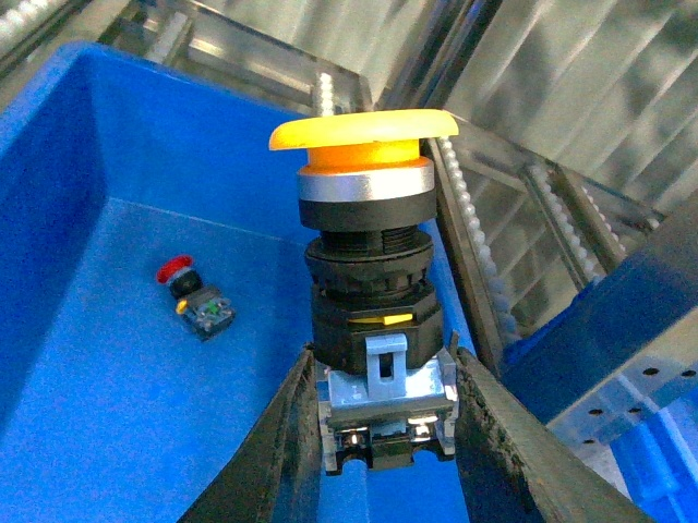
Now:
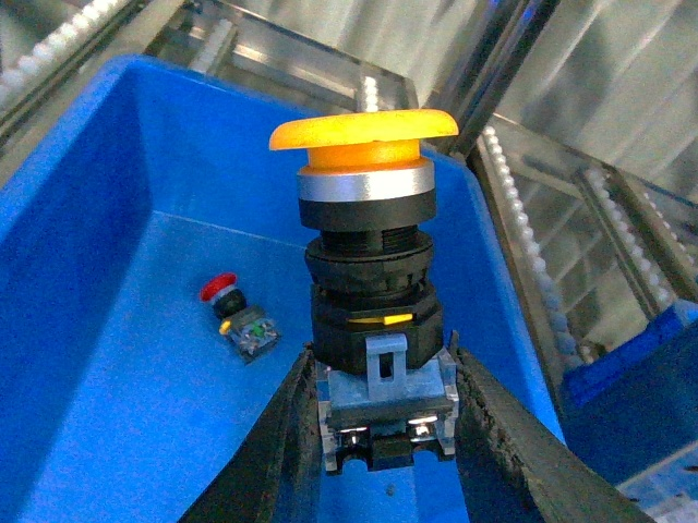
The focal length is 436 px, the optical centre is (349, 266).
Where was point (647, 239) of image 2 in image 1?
[585, 229]
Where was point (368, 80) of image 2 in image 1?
[323, 76]
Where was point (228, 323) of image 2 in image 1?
[184, 302]
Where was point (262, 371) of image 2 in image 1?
[218, 348]
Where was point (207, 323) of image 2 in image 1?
[164, 303]
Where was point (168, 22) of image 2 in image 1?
[121, 13]
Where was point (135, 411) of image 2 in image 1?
[93, 386]
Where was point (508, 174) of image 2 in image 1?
[457, 169]
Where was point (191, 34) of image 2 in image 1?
[145, 26]
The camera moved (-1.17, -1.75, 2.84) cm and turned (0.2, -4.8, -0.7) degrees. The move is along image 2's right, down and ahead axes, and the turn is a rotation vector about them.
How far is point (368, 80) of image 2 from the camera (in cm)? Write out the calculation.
Match in image 1: (323, 76)
Lens distortion: small
Corrected for the turn = (323, 76) rotated by (-0.2, 4.8, 0.7) degrees = (362, 78)
Shift in x = 362 - 368 = -6 px, too small to triangulate
Depth by eye ~ 86.9 cm
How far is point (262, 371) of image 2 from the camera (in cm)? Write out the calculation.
Match in image 1: (218, 348)
Lens distortion: small
Corrected for the turn = (218, 348) rotated by (-0.2, 4.8, 0.7) degrees = (256, 346)
Shift in y = 346 - 371 = -25 px
Pixels from centre = 346 - 266 = 80 px
Depth = (focal length * move down - pixels from centre * move ahead) / shift = (436 * (-1.75) - 80 * 2.84) / (-25) = (-763 - 227.2) / (-25) = -990.2 / (-25) = 39.6 cm
